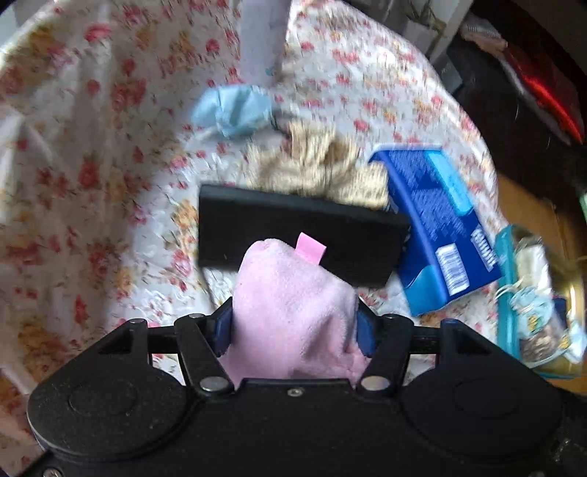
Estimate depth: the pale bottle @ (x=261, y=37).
Its depth is about 26 centimeters.
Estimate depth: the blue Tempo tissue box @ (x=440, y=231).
Its depth is about 20 centimeters.
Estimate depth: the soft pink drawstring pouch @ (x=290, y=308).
Its depth is about 12 centimeters.
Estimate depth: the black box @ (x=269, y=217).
Its depth is about 19 centimeters.
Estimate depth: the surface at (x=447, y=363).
Its depth is about 6 centimeters.
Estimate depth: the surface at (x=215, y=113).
Its depth is about 24 centimeters.
